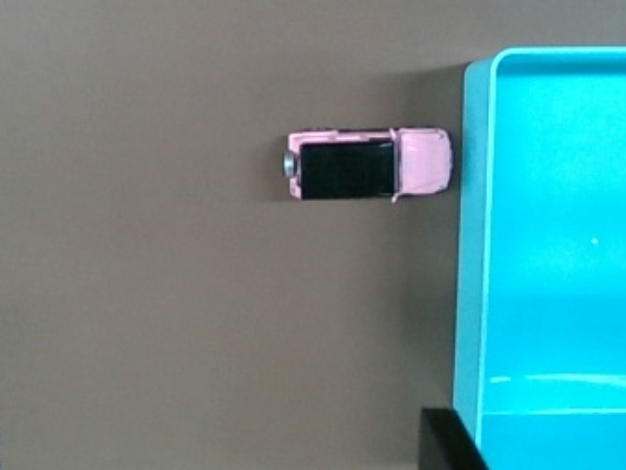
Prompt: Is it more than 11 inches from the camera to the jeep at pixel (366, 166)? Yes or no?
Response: Yes.

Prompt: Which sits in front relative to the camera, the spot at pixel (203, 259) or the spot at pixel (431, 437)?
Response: The spot at pixel (431, 437).

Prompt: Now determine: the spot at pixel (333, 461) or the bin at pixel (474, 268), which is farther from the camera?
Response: The spot at pixel (333, 461).

